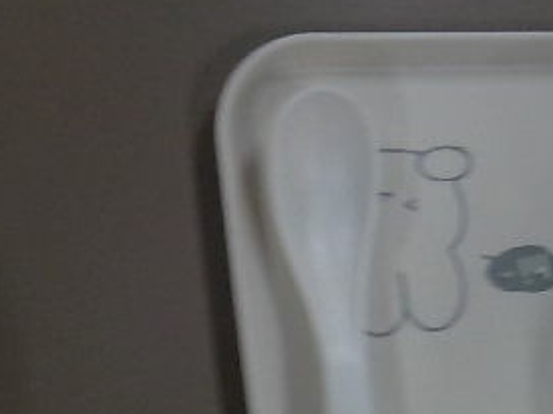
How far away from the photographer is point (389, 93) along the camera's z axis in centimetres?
32.9

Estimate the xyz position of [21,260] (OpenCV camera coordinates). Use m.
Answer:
(-0.080, 0.017, 0.288)

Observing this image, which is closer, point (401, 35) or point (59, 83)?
point (59, 83)

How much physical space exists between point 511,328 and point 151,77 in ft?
0.484

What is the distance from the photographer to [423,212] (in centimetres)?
32.3

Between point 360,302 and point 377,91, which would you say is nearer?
point 360,302

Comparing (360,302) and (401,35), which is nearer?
(360,302)

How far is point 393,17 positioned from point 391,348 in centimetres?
11.5

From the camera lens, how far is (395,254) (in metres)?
0.318

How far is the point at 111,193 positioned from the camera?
0.299 meters

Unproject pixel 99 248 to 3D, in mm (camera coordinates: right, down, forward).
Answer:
(-56, 13, 295)

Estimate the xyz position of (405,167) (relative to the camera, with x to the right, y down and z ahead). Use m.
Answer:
(0.043, -0.013, 0.325)

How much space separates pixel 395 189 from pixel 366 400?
0.075 meters

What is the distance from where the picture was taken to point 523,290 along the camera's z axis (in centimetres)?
32.6

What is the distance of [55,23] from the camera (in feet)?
1.004

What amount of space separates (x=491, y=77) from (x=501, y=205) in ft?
0.150

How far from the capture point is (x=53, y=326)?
0.941 ft

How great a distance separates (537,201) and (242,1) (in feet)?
0.403

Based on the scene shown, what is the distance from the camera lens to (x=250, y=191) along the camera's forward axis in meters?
0.303

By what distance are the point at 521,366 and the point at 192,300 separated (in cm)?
11.5

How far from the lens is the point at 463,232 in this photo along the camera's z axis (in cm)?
32.5
